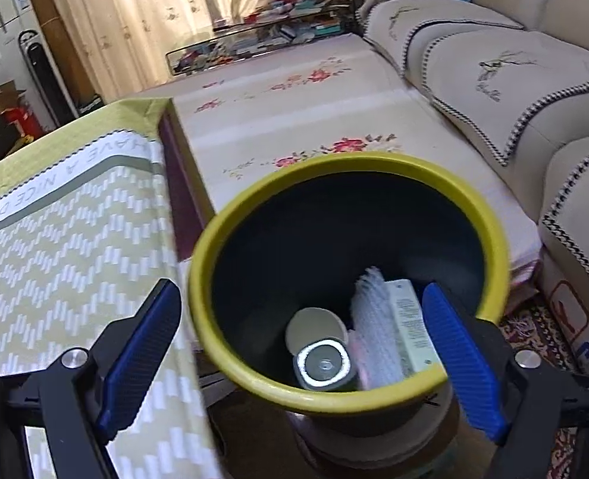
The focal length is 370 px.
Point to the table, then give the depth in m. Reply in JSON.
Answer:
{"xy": [25, 252], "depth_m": 0.261}

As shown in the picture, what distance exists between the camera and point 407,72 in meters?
1.317

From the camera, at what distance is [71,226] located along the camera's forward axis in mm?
270

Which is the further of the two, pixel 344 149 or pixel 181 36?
pixel 181 36

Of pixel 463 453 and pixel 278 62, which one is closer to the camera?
pixel 463 453

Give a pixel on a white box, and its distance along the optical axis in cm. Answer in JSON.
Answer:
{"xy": [408, 325], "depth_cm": 34.8}

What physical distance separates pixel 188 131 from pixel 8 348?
1.493 m

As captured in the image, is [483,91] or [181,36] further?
[181,36]

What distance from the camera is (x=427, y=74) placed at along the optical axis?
1.105m

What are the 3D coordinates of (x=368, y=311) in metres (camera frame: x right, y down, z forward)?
(0.079, 0.079, 0.385)

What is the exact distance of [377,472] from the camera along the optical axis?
40.5 cm

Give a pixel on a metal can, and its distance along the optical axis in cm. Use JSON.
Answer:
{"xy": [325, 363], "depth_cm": 30.2}

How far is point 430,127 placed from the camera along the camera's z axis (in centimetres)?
114.7

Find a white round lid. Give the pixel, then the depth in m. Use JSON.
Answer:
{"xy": [316, 325], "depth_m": 0.404}

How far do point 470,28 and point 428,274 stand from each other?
3.972 feet

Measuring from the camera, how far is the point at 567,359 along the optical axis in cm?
67.6

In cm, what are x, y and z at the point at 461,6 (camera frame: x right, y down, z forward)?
(75.4, -101.5, 126.6)

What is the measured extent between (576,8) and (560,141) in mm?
754

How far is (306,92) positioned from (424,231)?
54.92 inches

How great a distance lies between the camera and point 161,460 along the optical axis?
0.136 m

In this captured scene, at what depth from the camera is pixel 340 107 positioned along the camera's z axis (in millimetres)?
1383
